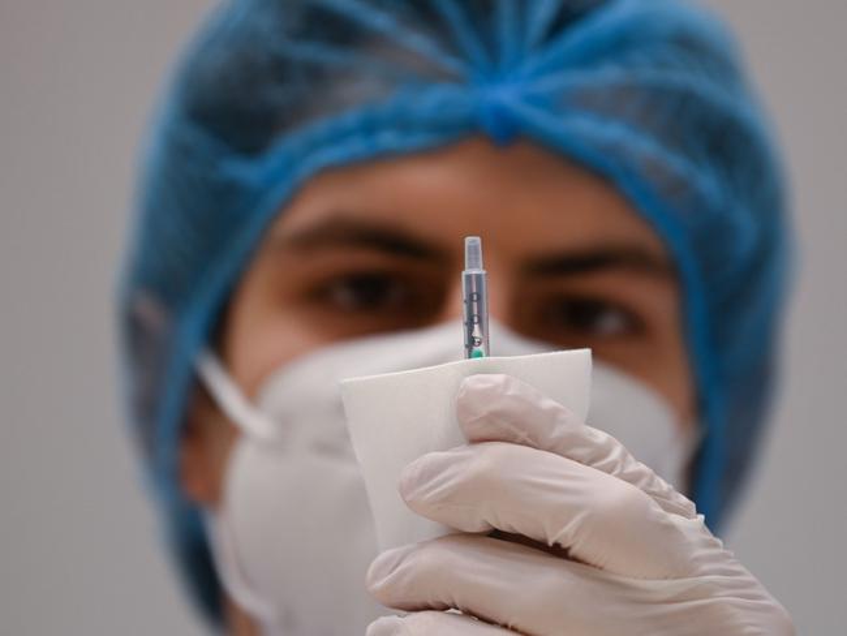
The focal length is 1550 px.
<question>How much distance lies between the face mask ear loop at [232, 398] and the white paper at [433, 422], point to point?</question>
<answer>I get 17.4 cm.</answer>
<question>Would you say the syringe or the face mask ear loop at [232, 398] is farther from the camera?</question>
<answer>That would be the face mask ear loop.</answer>
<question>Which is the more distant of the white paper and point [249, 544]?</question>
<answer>Farther: point [249, 544]</answer>
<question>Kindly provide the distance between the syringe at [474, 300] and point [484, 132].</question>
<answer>Roughly 16.2 cm in a straight line.</answer>
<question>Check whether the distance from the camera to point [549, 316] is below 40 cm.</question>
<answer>No</answer>
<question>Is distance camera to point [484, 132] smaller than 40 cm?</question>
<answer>No</answer>
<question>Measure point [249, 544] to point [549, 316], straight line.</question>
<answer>Roughly 12.4 cm.</answer>
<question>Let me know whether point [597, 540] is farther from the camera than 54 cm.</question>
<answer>No</answer>
